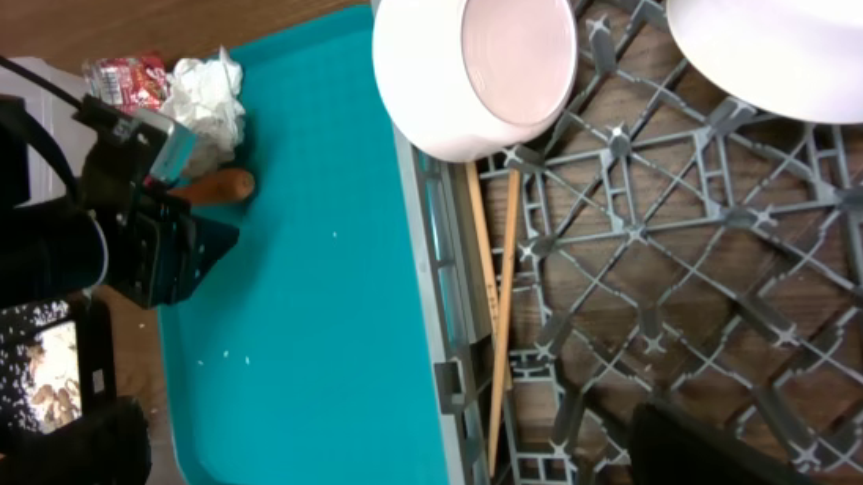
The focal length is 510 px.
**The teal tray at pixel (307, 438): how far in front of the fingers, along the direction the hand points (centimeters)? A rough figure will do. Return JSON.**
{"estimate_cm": 26}

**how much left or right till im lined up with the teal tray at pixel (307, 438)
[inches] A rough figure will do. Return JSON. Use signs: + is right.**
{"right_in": -3}

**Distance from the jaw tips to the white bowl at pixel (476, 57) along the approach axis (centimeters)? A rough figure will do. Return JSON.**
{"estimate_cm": 18}

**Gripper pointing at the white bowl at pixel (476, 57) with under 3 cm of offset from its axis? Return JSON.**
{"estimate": false}

